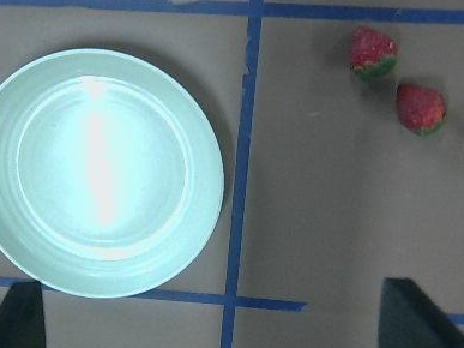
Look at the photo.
The way the red strawberry at pixel (374, 51) must go, vertically in the frame, to land at the plate at pixel (97, 177) is down.
For the red strawberry at pixel (374, 51) to get to the plate at pixel (97, 177), it must be dragged across the image to the left.
